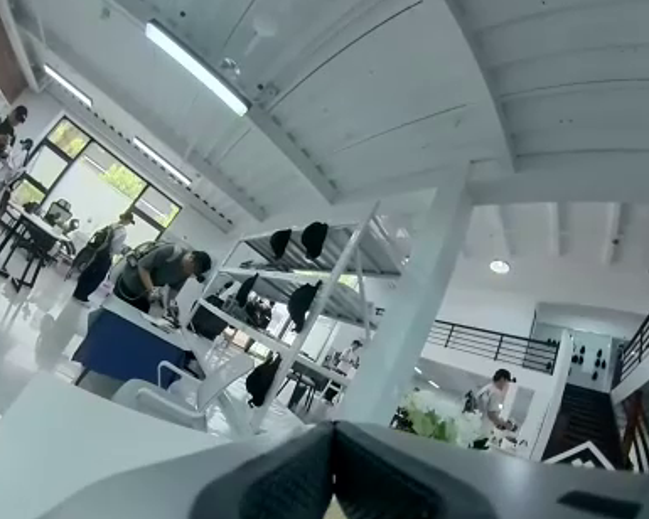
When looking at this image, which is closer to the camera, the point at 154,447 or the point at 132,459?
the point at 132,459

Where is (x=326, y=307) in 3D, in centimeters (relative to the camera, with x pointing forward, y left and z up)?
(190.2, -1.3, -36.3)

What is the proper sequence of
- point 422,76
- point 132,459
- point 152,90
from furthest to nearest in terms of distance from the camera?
point 152,90 → point 422,76 → point 132,459

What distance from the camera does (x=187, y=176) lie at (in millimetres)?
3991

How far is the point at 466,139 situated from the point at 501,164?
34.5cm

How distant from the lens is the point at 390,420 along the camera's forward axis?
123.6cm

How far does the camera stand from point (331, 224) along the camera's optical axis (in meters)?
1.60

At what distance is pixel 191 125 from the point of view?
10.383 ft

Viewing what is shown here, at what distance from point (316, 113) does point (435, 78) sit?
1.10m

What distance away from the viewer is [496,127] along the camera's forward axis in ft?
4.38

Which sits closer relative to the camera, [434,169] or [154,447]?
[154,447]

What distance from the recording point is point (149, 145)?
355.1cm

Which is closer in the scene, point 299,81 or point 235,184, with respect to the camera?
point 299,81

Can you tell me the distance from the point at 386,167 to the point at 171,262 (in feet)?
7.04

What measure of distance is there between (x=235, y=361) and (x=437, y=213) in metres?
1.62

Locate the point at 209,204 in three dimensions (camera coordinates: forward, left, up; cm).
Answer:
(446.1, 207.5, 103.5)

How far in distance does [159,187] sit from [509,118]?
488.8cm

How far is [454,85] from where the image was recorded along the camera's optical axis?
4.721ft

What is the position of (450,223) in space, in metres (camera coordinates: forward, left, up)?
(1.600, -0.832, 0.256)

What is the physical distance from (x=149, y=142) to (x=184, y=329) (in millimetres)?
3262

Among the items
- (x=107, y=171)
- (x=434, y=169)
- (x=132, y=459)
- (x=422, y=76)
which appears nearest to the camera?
(x=132, y=459)

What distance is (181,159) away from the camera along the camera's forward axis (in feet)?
11.66

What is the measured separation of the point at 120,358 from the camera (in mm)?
1276
